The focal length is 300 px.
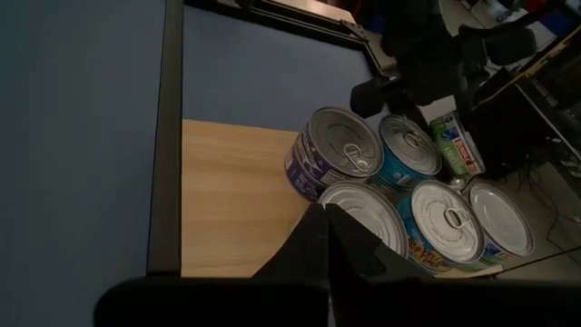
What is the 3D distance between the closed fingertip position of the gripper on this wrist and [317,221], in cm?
2.2

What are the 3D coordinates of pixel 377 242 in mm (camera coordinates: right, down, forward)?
(21, 19, 74)

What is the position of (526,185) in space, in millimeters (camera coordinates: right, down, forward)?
(1811, 155, 2259)

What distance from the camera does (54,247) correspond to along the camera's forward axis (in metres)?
0.236

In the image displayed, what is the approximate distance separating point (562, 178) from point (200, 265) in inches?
123.61

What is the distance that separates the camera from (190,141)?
294 mm

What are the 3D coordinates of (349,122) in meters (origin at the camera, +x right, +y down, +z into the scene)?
(0.059, -0.045, 0.306)

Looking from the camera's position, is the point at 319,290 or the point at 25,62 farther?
the point at 25,62

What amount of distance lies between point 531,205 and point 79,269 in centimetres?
269.4

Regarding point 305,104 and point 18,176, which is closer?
point 18,176

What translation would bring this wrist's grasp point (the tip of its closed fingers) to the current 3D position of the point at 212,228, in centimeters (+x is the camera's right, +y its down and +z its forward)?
(-7.9, 3.5, 14.2)

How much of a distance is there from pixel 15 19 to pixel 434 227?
0.515 meters

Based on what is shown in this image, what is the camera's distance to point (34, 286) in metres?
0.218

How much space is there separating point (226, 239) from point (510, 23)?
327 mm

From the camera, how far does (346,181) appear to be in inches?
9.97

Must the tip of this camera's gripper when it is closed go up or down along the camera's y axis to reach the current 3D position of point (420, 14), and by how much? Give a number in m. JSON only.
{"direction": "up", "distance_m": 0.163}

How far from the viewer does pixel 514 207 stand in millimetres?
334

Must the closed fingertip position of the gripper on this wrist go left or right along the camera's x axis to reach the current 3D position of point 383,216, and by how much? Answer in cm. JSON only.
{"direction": "right", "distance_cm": 6.6}

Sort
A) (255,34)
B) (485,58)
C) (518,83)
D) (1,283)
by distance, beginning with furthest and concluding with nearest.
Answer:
(518,83) > (255,34) > (485,58) > (1,283)

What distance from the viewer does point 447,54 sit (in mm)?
271

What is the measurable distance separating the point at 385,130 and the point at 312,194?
0.111m

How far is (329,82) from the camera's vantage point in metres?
0.535

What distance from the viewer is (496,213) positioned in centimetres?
31.6

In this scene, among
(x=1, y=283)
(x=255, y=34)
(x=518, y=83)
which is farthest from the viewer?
(x=518, y=83)

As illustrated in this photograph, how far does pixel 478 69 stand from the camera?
0.285 metres

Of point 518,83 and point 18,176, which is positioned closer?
point 18,176

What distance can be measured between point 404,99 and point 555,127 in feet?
6.628
